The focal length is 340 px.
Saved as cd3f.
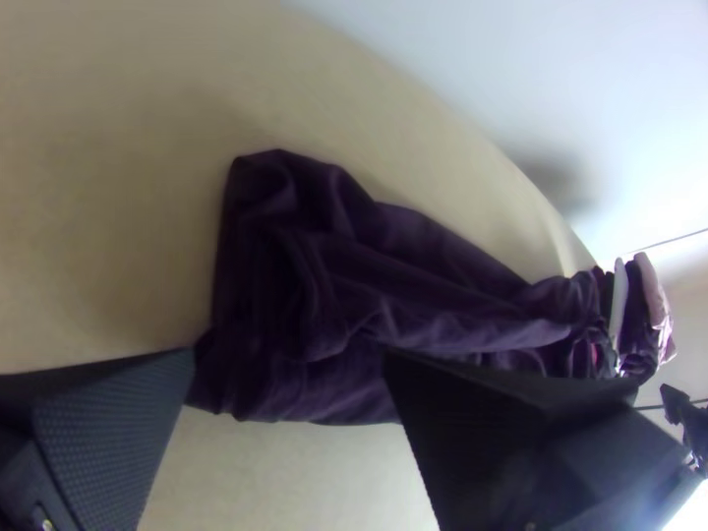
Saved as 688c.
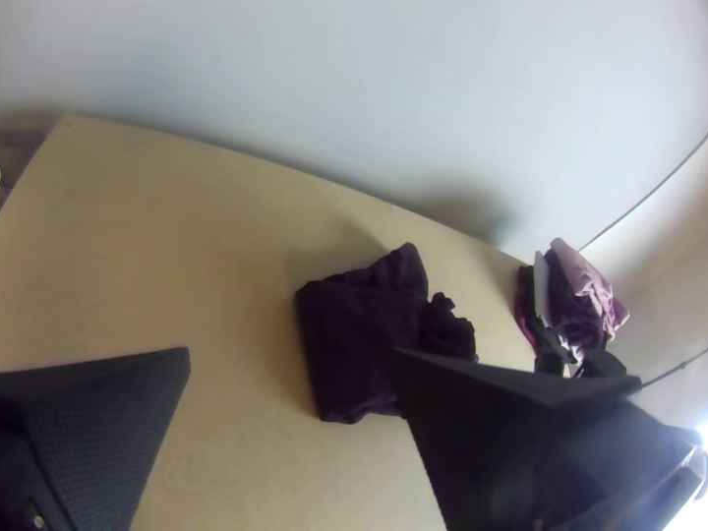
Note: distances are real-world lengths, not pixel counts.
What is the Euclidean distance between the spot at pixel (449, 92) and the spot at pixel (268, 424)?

~24.6 inches

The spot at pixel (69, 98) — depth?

~16.9 inches

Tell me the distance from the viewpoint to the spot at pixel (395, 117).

~24.5 inches

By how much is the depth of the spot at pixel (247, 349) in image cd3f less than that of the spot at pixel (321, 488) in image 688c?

7.4 inches

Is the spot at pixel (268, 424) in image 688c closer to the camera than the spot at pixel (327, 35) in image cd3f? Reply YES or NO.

NO

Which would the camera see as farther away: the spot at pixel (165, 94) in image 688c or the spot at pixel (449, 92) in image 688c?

the spot at pixel (449, 92) in image 688c

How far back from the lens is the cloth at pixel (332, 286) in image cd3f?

~6.2 inches

